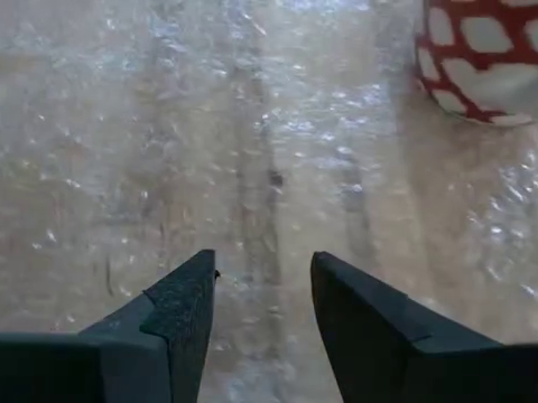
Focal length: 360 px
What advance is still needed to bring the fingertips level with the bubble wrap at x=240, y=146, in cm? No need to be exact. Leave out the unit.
6
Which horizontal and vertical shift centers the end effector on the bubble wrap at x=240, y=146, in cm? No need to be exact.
left: 1, up: 3
